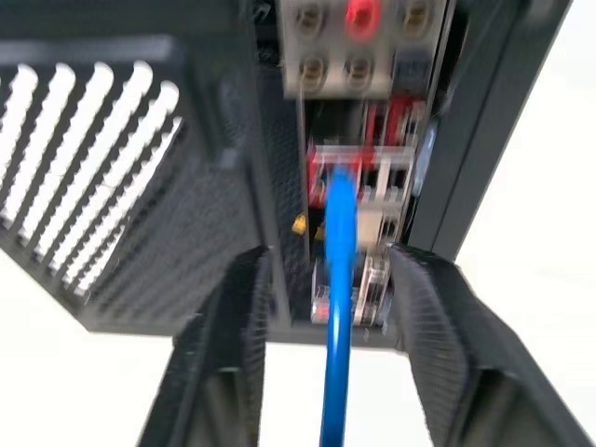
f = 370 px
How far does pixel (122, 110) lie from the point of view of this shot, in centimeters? 12.5
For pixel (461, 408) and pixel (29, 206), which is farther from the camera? pixel (29, 206)
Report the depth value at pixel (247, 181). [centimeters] 14.3
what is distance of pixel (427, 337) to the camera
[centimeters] 7.3
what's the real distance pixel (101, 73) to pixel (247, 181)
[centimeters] 6.0
